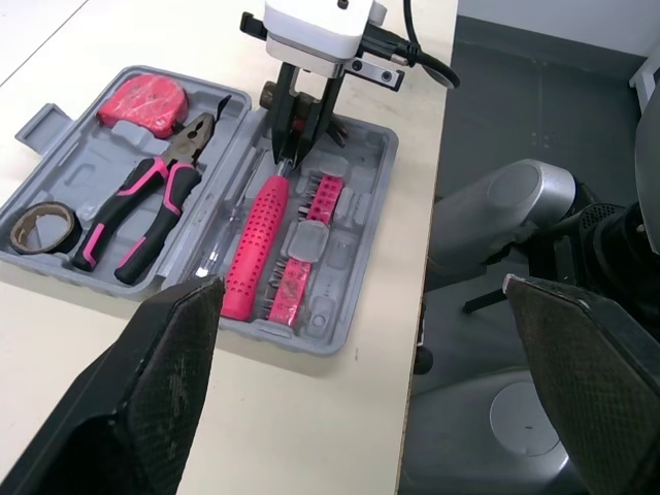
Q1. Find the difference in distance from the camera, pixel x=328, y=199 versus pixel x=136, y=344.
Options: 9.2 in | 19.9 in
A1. 9.2 in

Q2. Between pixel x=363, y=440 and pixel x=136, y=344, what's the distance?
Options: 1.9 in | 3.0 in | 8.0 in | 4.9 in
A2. 8.0 in

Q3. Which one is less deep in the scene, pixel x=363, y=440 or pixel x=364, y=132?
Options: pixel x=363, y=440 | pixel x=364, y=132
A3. pixel x=363, y=440

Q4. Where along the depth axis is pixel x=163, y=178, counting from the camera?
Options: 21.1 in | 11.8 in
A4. 11.8 in

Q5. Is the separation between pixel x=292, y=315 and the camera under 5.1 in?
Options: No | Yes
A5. No

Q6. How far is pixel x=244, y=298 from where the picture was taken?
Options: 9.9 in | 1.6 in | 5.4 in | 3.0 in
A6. 9.9 in

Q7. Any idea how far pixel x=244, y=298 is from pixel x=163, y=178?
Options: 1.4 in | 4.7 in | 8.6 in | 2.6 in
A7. 4.7 in

